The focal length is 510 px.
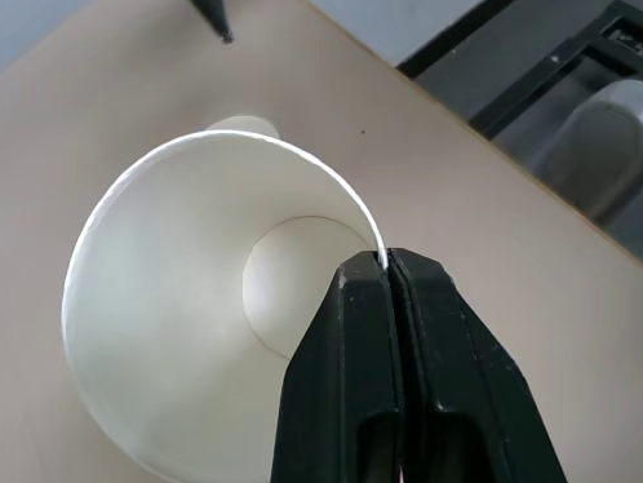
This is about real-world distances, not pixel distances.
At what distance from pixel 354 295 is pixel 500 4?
1.220 metres

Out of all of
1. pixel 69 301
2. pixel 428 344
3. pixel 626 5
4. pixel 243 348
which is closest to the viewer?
pixel 428 344

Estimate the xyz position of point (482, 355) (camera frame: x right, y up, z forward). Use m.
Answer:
(0.021, -0.015, 0.066)

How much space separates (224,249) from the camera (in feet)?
0.519

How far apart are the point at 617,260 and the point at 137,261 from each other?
11.14 inches

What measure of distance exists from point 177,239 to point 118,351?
0.034 m

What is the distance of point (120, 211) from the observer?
11.8 centimetres

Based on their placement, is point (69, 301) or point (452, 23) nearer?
point (69, 301)

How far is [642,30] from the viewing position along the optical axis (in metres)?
0.956

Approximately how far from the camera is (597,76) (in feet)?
3.237

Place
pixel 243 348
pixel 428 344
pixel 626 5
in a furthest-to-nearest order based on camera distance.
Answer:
pixel 626 5, pixel 243 348, pixel 428 344

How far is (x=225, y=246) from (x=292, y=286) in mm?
25

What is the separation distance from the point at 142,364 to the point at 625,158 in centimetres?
43.9

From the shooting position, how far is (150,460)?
103mm

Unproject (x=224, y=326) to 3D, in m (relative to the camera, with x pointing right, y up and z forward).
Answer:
(-0.030, -0.026, 0.159)

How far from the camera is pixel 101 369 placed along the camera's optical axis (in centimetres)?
11.3

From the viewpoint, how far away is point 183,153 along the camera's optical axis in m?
0.112

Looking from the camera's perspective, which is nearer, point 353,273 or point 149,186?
point 353,273

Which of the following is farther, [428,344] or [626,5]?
[626,5]

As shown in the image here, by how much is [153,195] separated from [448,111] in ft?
0.963

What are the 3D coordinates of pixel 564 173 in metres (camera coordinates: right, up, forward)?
(0.231, 0.064, 0.476)

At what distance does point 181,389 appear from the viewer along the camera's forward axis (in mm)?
130

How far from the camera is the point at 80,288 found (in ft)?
0.376
